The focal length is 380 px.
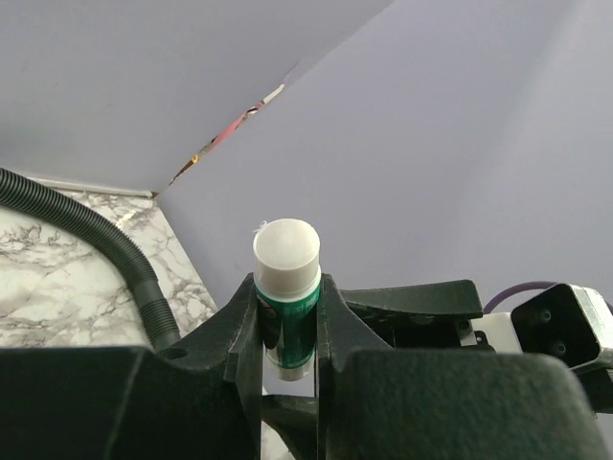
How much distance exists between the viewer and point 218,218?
873mm

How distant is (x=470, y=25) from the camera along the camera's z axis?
70.3 centimetres

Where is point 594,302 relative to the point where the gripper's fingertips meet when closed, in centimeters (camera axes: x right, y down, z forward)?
(15.5, 1.7, 4.5)

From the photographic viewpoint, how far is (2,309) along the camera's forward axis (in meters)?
0.445

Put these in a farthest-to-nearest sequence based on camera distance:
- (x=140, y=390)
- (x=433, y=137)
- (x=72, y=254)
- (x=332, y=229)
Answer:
(x=332, y=229) → (x=433, y=137) → (x=72, y=254) → (x=140, y=390)

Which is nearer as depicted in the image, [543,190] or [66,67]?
[66,67]

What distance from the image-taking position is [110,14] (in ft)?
1.508

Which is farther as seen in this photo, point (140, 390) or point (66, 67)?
point (66, 67)

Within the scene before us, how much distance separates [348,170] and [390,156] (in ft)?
0.292

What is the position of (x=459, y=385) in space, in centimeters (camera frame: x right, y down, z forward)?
(1.3, 1.3, 3.2)

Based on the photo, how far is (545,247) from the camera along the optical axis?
26.31 inches

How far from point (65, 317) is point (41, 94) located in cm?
30.3

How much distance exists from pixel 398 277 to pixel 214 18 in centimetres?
55.6

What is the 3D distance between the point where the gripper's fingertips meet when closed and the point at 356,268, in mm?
639

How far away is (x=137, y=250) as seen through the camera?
2.129ft

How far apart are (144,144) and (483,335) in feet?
2.295

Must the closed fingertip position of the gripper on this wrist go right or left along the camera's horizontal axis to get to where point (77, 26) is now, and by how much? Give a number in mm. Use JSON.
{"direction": "left", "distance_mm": 274}

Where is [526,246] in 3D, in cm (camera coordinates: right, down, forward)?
(39.4, 2.2, 67.8)

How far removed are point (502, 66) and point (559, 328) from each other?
0.647 metres

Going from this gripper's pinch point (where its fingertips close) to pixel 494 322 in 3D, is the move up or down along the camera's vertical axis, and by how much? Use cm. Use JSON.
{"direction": "down", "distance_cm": 3.5}

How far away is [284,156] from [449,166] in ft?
1.120

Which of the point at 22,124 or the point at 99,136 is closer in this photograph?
the point at 22,124

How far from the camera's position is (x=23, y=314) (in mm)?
461

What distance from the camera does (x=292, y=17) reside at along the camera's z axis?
26.47 inches

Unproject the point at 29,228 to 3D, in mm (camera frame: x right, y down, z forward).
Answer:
(-410, -9, 542)

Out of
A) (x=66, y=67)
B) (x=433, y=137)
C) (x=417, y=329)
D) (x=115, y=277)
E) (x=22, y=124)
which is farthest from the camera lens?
(x=433, y=137)

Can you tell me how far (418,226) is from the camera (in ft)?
2.422
